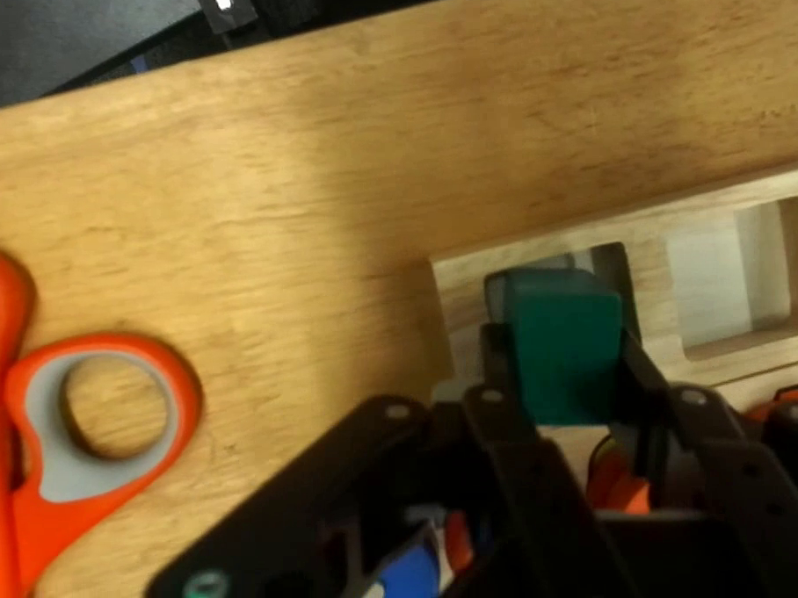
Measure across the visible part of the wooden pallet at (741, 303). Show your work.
Real size ≈ 5.3 cm
Edges: (713, 190), (759, 371)
Size in the image = sqrt((759 - 713)^2 + (371 - 190)^2) = 187 px
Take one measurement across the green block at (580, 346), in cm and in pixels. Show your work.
Real size ≈ 2.4 cm
Edges: (513, 346), (620, 346)
Size in the image = 620 - 513 = 107 px
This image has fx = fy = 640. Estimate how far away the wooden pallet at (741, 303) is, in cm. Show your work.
Distance = focal length * real size / size in the image = 640 * 5.3 / 187 = 18.1 cm
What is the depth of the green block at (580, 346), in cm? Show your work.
Distance = focal length * real size / size in the image = 640 * 2.4 / 107 = 14.4 cm
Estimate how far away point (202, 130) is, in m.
0.17
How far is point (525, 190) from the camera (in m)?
0.18
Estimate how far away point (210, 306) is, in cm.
17.3
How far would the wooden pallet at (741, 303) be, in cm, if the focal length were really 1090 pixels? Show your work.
Distance = focal length * real size / size in the image = 1090 * 5.3 / 187 = 30.9 cm
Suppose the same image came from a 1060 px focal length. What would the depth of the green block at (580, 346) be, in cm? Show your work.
Distance = focal length * real size / size in the image = 1060 * 2.4 / 107 = 23.8 cm
